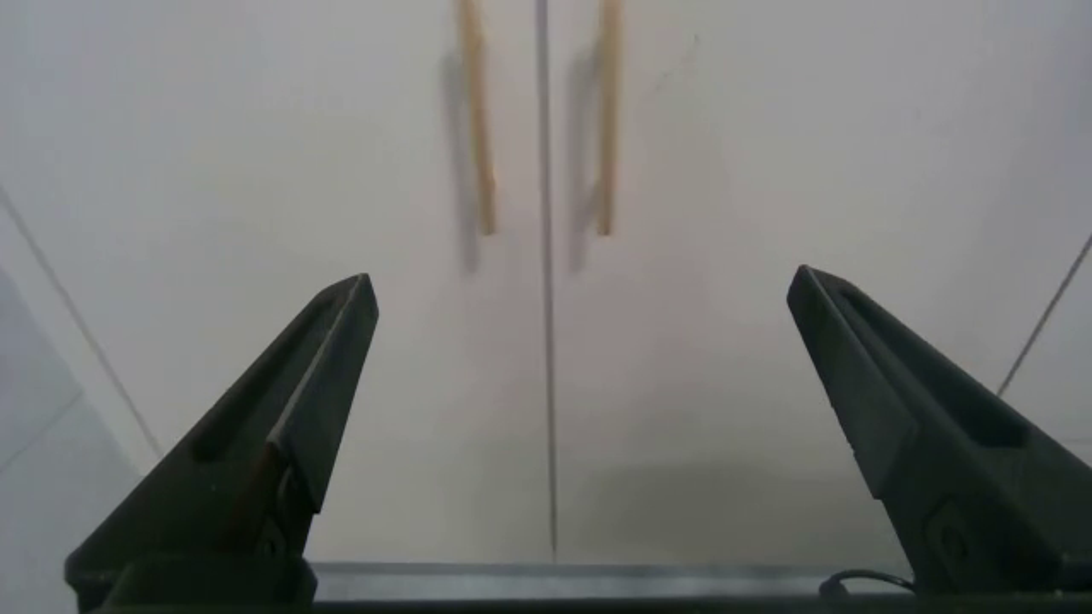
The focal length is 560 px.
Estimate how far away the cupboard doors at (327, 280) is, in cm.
42.9
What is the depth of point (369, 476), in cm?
57.1
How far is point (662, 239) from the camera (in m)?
0.41
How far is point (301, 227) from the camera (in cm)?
40.2
